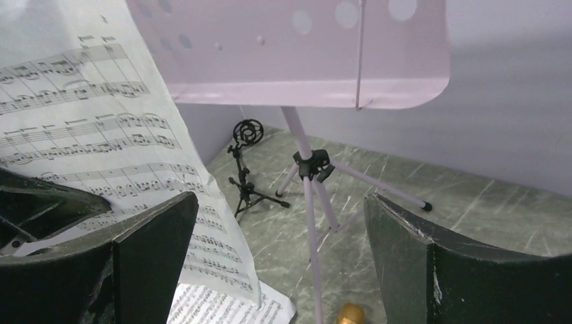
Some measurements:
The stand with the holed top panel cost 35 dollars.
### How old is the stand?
I can't tell the stand's age from the photo.

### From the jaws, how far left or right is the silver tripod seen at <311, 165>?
0.038 m to the right

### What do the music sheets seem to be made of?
They seem to be made of paper.

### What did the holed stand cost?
35 dollars

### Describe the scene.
A pale pinkish metal stand with holes in its top panel rises on tripod legs in front of the camera, with printed sheet music at the left and another sheet below it. A smaller black stand is on the grey floor behind, near plain pale walls. Dark gripper fingers show at the lower edges, with a shiny golden-orange object between them.

